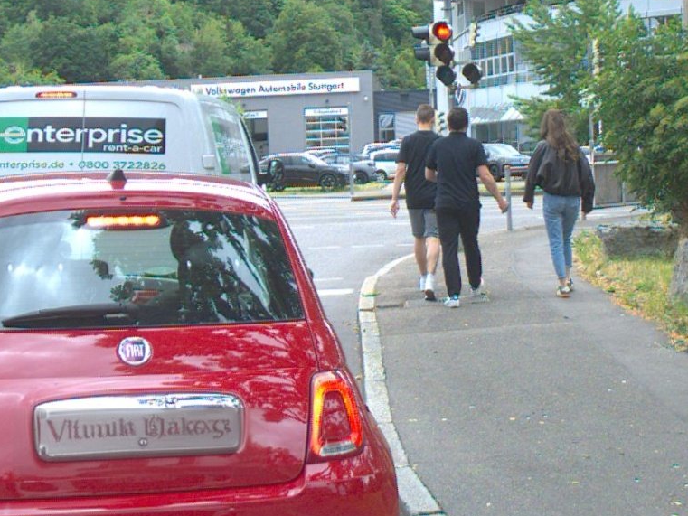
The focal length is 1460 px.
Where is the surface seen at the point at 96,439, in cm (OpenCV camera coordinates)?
(-68, 47, 404)

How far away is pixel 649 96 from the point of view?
1825 cm

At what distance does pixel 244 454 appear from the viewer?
13.7 feet

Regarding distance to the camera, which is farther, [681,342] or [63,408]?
[681,342]

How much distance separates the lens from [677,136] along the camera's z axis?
1774 cm

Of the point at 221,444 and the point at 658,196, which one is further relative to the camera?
the point at 658,196

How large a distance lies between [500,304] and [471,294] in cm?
87

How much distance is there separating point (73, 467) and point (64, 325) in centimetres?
38

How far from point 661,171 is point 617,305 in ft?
20.0

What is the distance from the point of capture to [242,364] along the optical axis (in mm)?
4227

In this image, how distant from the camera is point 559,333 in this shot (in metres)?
11.1

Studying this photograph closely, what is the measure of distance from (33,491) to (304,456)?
75 cm

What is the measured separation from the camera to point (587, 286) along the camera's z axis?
13.9 meters

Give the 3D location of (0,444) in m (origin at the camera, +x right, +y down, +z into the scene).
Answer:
(-0.93, 0.48, 3.97)

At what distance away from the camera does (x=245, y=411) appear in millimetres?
4167

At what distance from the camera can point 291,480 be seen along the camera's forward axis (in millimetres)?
4095

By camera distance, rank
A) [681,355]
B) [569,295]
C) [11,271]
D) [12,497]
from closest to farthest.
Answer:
[12,497]
[11,271]
[681,355]
[569,295]

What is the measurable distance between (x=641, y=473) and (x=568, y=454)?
0.53 metres

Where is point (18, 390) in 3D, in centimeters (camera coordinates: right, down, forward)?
(-90, 35, 405)

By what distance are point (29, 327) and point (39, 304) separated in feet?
0.35

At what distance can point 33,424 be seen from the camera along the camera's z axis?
4.01m

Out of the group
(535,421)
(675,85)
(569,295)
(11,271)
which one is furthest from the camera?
(675,85)

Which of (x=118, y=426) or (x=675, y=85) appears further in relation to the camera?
(x=675, y=85)
